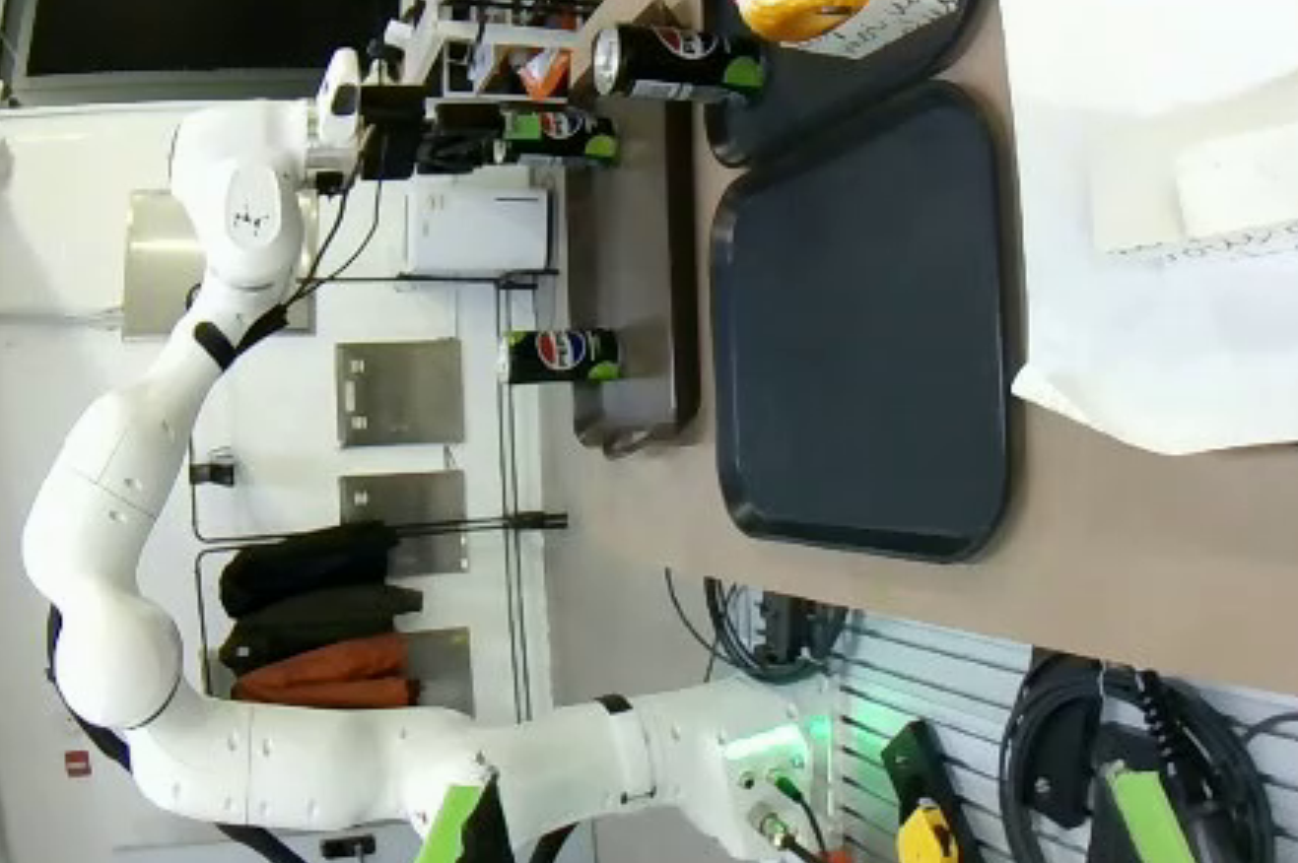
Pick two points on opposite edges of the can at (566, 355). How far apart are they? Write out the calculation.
Physical size ≈ 11.7 cm
Endpoints: (500, 358), (618, 353)
Size in the image = √((618 − 500)² + (358 − 353)²) = 118 px
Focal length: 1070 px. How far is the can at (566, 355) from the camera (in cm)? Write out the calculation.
Distance from the camera = focal length × physical size ÷ size in the image = 1070 × 11.7 ÷ 118 = 106.1 cm
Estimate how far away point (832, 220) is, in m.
0.679
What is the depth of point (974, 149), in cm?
54.6
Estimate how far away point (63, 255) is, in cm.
349.7
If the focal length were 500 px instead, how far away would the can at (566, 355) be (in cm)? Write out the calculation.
Distance from the camera = focal length × physical size ÷ size in the image = 500 × 11.7 ÷ 118 = 49.6 cm
